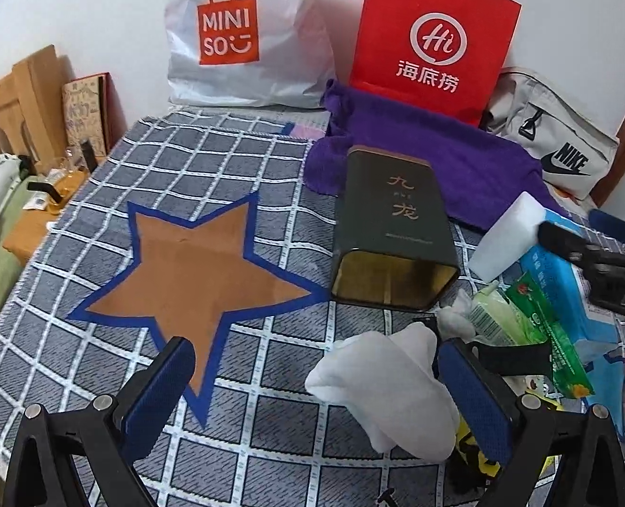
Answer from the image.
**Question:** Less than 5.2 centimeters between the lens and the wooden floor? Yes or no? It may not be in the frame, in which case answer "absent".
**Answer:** absent

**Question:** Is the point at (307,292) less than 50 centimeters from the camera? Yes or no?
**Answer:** yes

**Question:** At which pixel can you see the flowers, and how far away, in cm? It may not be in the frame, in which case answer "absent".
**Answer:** absent

